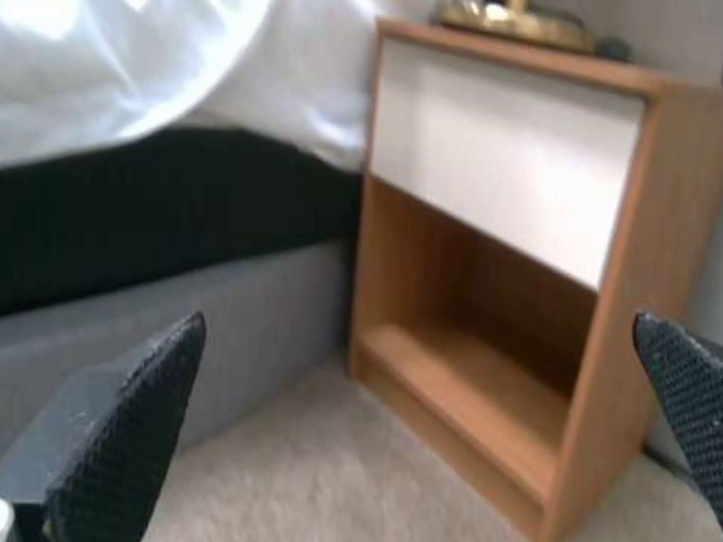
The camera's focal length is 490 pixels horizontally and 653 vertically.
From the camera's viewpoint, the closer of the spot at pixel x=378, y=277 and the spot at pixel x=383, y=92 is the spot at pixel x=383, y=92.
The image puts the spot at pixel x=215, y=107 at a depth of 561 millimetres.
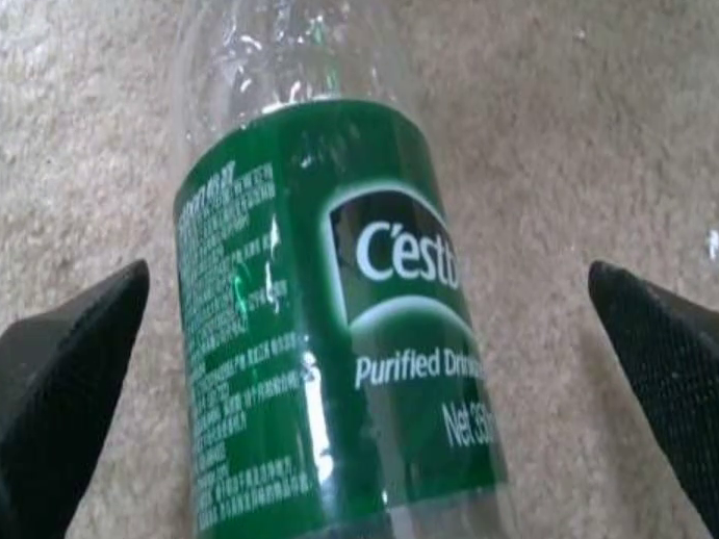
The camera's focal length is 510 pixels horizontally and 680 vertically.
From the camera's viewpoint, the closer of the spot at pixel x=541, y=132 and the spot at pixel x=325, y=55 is the spot at pixel x=325, y=55.
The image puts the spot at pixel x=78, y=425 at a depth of 89 millimetres.
